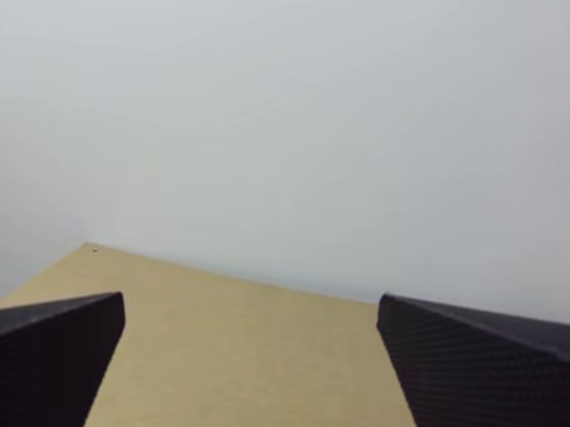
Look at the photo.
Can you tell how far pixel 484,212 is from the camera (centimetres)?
Seen from the camera, pixel 484,212 lies at a depth of 59.1 cm.
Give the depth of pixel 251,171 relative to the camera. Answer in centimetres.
The distance between the lens and pixel 251,171 is 56.0 cm.
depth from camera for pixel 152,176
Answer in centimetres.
Measured from the camera, pixel 152,176 is 55.3 cm away.
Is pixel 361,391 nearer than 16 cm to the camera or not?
No
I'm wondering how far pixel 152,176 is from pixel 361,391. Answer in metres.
As the crow flies, pixel 361,391 to pixel 152,176 is 0.376 m.
